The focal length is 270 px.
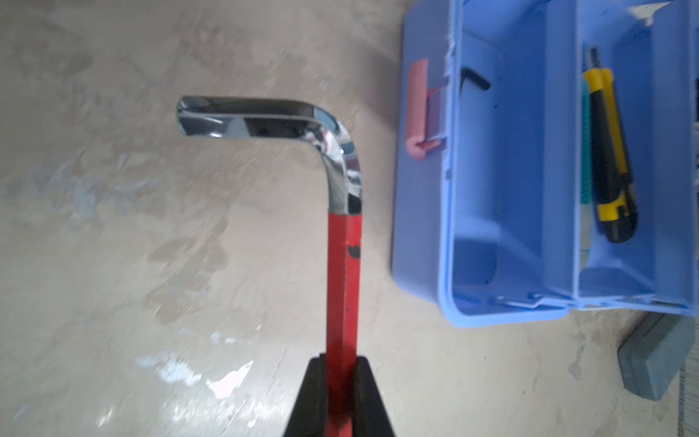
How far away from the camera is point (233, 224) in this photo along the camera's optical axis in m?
0.195

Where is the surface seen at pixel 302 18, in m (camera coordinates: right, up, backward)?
(-0.039, 0.154, -0.223)

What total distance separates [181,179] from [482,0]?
297mm

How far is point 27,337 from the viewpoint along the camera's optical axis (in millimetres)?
146

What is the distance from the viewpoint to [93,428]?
15.8 centimetres

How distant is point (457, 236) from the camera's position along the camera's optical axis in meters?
0.283

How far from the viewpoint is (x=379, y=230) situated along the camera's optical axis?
0.247 metres

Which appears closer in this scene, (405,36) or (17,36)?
(17,36)

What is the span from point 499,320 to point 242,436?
0.660 ft

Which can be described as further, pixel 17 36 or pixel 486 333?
pixel 486 333

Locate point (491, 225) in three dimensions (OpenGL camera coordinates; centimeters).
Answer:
(15.4, -0.7, -30.4)

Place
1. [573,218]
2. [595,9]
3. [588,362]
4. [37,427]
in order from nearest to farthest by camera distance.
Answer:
1. [37,427]
2. [573,218]
3. [595,9]
4. [588,362]

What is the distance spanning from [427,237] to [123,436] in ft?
0.763

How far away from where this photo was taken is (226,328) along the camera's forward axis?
0.625 ft

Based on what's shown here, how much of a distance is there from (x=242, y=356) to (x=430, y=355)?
17.4 cm

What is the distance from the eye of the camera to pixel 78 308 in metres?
0.157

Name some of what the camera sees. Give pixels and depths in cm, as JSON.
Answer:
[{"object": "bench", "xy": [91, 195], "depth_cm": 16.1}, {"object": "key", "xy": [343, 257], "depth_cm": 8.0}, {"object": "box", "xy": [420, 244], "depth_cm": 20.9}]

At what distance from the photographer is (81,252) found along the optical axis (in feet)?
0.518
